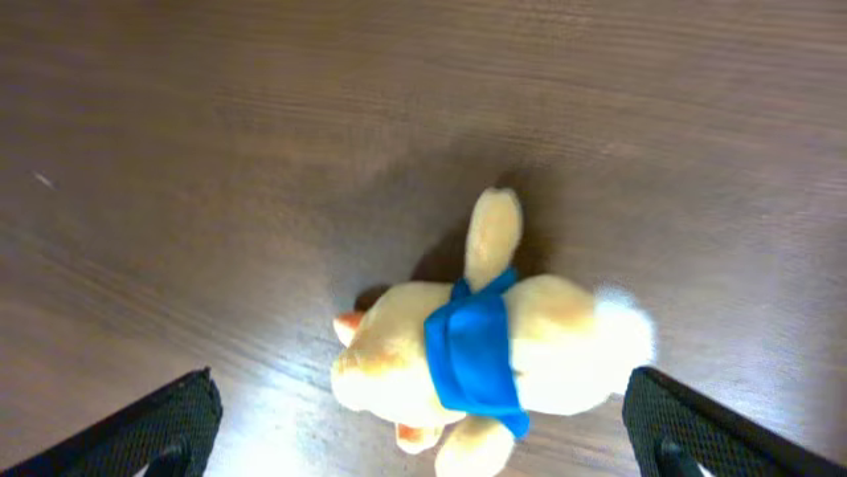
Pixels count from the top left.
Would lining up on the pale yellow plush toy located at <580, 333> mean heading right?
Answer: yes
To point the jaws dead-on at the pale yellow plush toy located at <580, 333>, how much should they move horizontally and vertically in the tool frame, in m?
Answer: 0.053 m right, 0.020 m down
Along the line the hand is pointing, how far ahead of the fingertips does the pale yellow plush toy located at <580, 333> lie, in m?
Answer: 0.046 m
